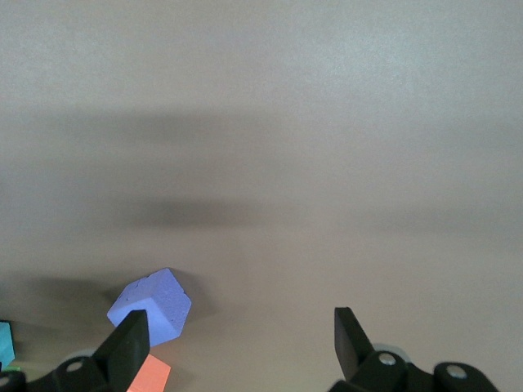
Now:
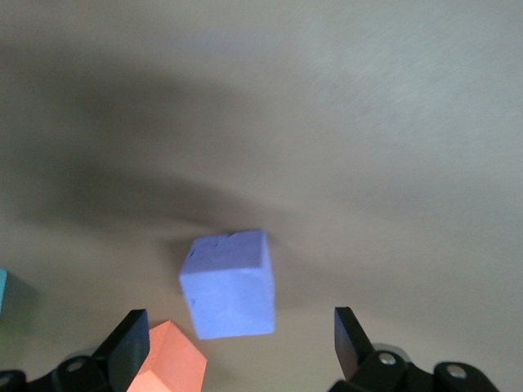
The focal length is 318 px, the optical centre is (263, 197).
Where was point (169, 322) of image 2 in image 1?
hidden
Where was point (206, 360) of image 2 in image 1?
[169, 367]
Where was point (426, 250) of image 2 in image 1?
[286, 250]
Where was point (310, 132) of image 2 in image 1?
[171, 197]
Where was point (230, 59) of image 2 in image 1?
[103, 168]
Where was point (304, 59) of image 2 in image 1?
[147, 154]
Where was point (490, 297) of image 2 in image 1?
[352, 270]
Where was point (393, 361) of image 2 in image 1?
on the gripper
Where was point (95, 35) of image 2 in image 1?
[21, 179]
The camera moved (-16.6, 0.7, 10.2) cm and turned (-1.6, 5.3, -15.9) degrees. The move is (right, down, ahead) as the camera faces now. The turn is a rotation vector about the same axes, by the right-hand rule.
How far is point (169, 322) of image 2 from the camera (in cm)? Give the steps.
Same point in image 1: hidden, so can't triangulate
Depth by eye ≈ 30.5 cm
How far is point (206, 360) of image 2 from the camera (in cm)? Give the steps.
Same point in image 1: (169, 367)
Lens distortion: small
Without the rotation = (169, 367) rotated by (1.6, -5.3, 15.9) degrees = (94, 325)
Disparity in x = 94 − 206 = -112 px
Pixels from centre = 94 − 263 = -169 px
Depth = (focal length × move right − pixels from centre × move ahead) / disparity = (318 × (-16.6) − (-169) × 10.2) / (-112) = (-5278.8 − (-1723.8)) / (-112) = -3555 / (-112) = 31.7 cm
